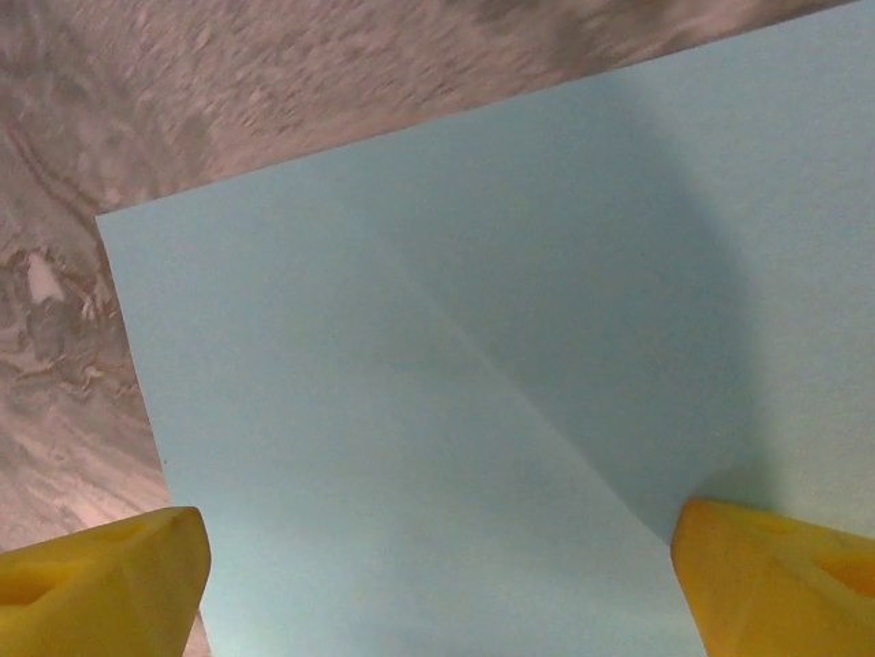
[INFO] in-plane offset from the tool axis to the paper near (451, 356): Right: 2 mm / up: 20 mm.
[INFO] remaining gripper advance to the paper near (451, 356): 27 mm.
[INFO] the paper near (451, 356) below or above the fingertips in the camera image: Above.
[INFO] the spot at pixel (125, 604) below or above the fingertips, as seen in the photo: Below.
